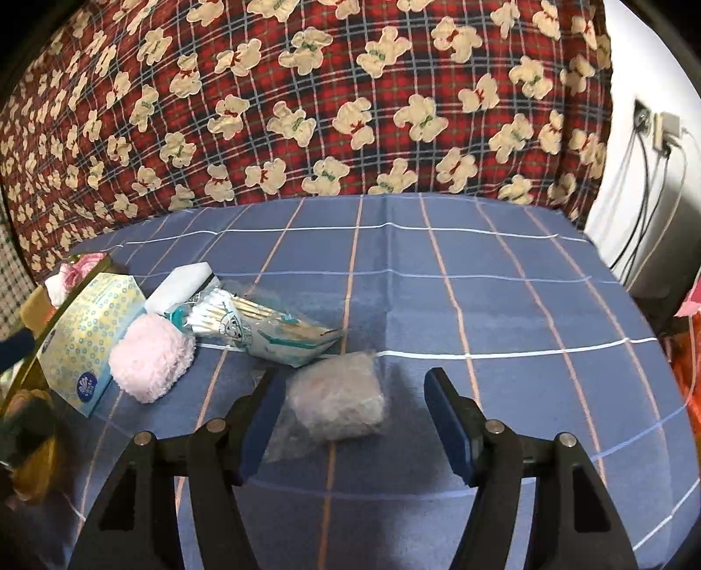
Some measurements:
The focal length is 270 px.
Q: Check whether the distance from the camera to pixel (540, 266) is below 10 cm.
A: No.
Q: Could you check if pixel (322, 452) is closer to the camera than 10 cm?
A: No.
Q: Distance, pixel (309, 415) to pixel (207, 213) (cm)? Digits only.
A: 39.1
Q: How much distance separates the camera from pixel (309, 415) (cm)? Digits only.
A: 13.3
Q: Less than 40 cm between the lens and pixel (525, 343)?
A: Yes.
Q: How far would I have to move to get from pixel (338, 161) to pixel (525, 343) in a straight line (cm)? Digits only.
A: 34.8
